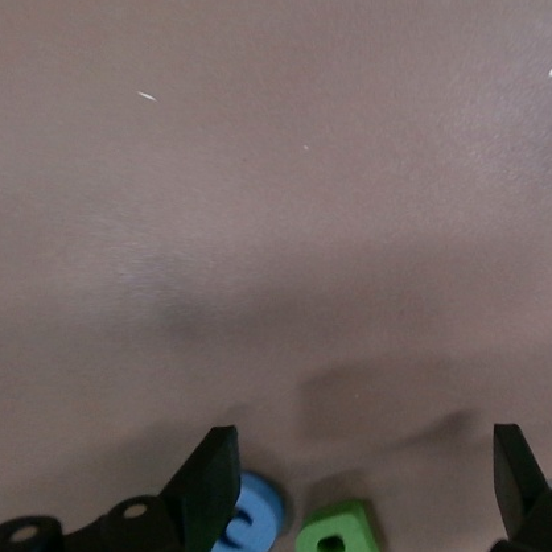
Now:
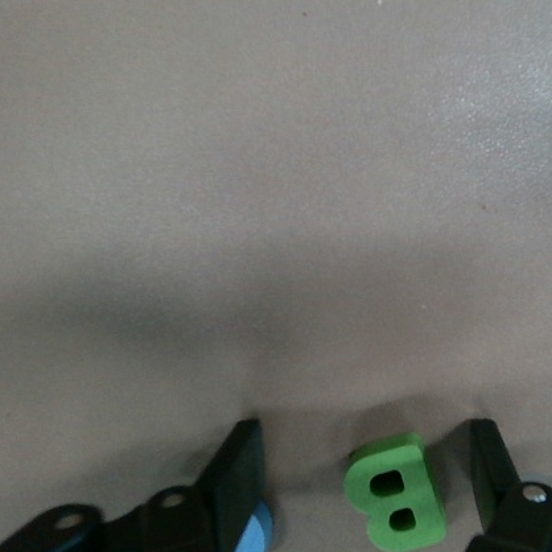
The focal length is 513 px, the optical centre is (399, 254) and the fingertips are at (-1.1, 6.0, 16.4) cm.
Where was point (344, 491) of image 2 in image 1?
[299, 549]
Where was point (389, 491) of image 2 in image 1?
[333, 551]
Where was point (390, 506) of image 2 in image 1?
out of view
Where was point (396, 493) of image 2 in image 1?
out of view
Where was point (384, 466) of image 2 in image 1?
[329, 531]
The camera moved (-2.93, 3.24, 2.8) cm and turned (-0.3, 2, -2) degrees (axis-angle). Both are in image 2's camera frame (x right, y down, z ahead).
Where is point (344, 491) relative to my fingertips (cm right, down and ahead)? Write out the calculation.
Same point in image 1: (299, 549)
Lens distortion: small
With the camera's turn undone = (299, 549) rotated by (0.3, -2, 2) degrees = (270, 544)
Parallax in x = 270 - 344 = -74 px
Pixels from centre = 270 - 399 = -129 px
Depth = (focal length · move right - pixels from centre · move ahead) / parallax = (513 · (-2.93) - (-129) · 2.8) / (-74) = (-1503.09 - (-361.2)) / (-74) = -1141.89 / (-74) = 15.4 cm
Right of the camera = (x - centre x) · depth / focal length = (344 - 399) · 15.4 / 513 = -1.7 cm
Down from the camera = (y - centre y) · depth / focal length = (491 - 254) · 15.4 / 513 = 7.1 cm
Offset = (right, down, depth) - fingertips = (-1.7, 7.1, 15.4) - (-1.1, 6.0, 16.4) = (-0.6, 1.1, -1.0) cm
Would the fingertips close on that exact spot? maybe
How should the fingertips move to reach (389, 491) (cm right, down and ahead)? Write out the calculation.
Same point in image 1: (333, 551)
Lens distortion: small
With the camera's turn undone = (333, 551) rotated by (0.3, -2, 2) degrees = (305, 546)
Parallax in x = 305 - 389 = -84 px
Pixels from centre = 305 - 399 = -94 px
Depth = (focal length · move right - pixels from centre · move ahead) / parallax = (513 · (-2.93) - (-94) · 2.8) / (-84) = (-1503.09 - (-263.2)) / (-84) = -1239.89 / (-84) = 14.8 cm
Right of the camera = (x - centre x) · depth / focal length = (389 - 399) · 14.8 / 513 = -0.3 cm
Down from the camera = (y - centre y) · depth / focal length = (491 - 254) · 14.8 / 513 = 6.8 cm
Offset = (right, down, depth) - fingertips = (-0.3, 6.8, 14.8) - (-1.1, 6.0, 16.4) = (0.8, 0.8, -1.6) cm
Would the fingertips close on that exact spot? yes
